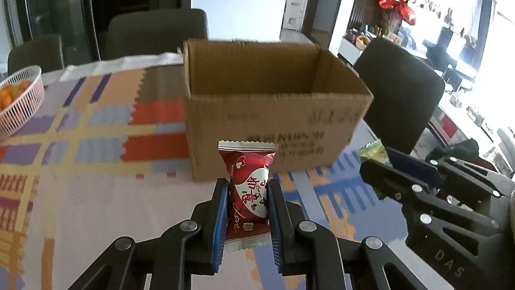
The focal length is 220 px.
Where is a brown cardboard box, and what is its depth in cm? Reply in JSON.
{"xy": [288, 78], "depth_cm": 37.1}
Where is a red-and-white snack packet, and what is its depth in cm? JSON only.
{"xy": [247, 160], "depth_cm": 11.6}
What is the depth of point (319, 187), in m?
0.315
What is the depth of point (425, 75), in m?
0.537
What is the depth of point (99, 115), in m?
0.376
